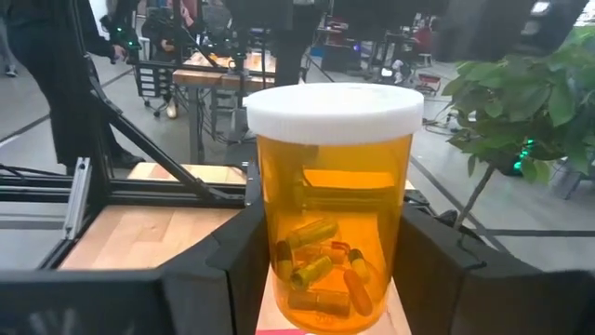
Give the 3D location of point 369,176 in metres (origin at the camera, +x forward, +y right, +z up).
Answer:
(0.073, 0.018, -0.002)

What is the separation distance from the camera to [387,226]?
0.081 meters

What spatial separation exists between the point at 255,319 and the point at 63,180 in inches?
29.71

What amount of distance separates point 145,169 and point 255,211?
758 millimetres

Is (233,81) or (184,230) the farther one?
(233,81)

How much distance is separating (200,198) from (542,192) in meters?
3.451

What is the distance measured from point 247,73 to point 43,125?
217.5cm

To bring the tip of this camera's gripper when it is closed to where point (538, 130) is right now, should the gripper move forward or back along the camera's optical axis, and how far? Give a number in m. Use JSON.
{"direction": "forward", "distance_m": 0.196}

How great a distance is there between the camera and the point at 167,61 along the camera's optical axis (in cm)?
188.7

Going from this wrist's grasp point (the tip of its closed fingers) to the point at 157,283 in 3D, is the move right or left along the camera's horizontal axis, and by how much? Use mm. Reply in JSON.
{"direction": "left", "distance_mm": 28}

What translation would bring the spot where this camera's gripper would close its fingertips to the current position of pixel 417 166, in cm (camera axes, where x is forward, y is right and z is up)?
(304.8, 127.3, 1.9)

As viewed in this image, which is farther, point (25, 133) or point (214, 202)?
point (25, 133)

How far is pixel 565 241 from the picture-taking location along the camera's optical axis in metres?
2.182

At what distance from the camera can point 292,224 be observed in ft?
0.264

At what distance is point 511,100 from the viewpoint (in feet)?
1.009

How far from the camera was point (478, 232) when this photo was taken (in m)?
2.178

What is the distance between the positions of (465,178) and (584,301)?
339.3 centimetres

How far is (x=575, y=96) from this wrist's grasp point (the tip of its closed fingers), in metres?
0.317

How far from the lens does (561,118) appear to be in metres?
0.280

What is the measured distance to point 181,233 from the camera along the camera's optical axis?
58.2cm

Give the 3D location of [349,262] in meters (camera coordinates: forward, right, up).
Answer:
(0.081, 0.014, -0.026)

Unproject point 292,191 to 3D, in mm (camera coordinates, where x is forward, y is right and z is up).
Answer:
(77, -1, -6)

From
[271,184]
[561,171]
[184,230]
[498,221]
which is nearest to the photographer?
[271,184]

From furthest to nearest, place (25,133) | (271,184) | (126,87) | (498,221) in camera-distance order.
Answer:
(126,87), (25,133), (498,221), (271,184)

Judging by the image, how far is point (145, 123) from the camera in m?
3.030

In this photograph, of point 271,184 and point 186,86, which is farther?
point 186,86

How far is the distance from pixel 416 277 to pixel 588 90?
329mm
